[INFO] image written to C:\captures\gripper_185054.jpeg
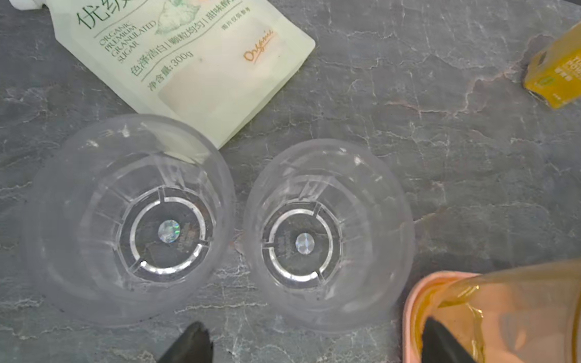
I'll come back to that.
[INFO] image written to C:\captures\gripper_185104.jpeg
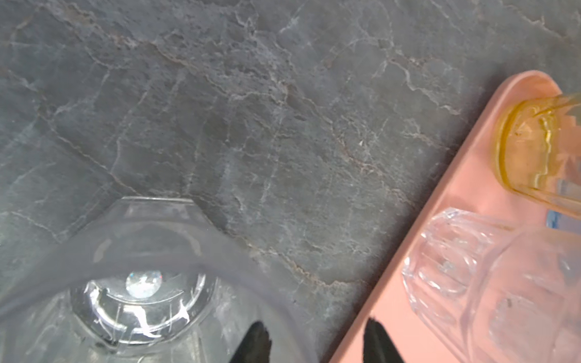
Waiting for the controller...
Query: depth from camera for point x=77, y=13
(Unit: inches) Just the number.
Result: 5.2
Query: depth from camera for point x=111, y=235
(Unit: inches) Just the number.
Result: 5.9
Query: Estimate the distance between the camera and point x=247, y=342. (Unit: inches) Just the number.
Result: 3.5
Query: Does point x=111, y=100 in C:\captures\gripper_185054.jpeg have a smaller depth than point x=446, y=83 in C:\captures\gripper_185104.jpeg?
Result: No
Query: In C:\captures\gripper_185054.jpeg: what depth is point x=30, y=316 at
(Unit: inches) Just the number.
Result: 8.8
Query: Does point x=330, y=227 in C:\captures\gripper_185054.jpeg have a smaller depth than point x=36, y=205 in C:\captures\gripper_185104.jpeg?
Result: No
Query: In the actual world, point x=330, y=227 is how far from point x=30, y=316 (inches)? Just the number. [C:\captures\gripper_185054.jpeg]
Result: 7.3
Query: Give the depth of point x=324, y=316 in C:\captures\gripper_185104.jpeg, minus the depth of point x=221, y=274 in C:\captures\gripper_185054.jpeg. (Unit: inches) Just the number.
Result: -1.7
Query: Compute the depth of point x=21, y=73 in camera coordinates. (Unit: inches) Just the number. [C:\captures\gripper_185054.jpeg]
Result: 9.9
